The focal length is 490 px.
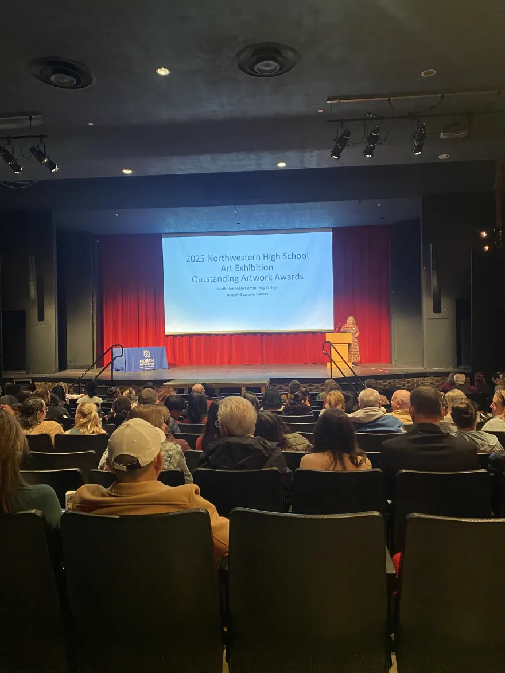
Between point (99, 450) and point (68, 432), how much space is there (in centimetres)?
59

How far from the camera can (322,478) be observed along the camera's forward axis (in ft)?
7.28

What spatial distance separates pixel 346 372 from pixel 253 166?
474cm

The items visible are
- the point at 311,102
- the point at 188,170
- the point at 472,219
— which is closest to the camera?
the point at 311,102

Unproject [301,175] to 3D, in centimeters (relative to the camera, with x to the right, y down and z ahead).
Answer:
(105, -344, 1041)

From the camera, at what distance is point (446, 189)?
407 inches

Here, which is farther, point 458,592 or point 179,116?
point 179,116

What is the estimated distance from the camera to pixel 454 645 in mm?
1448

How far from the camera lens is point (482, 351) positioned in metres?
9.55

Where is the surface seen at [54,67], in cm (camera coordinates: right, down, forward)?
(-219, -297, 539)

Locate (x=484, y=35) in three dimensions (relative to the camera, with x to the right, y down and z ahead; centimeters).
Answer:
(233, -303, 490)

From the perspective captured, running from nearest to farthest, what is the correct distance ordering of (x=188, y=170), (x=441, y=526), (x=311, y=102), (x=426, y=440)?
(x=441, y=526) → (x=426, y=440) → (x=311, y=102) → (x=188, y=170)

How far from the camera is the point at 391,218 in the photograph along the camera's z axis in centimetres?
1216

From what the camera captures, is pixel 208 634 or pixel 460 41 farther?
pixel 460 41

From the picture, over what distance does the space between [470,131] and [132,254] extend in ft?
30.5

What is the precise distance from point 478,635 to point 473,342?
8.90m

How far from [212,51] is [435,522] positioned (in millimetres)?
5261

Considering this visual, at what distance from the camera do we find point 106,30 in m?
4.76

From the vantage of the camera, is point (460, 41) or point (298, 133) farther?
point (298, 133)

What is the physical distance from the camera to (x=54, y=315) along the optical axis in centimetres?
1120

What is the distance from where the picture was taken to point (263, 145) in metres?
7.78

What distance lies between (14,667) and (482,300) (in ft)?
31.9

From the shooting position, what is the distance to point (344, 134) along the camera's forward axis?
6762 millimetres
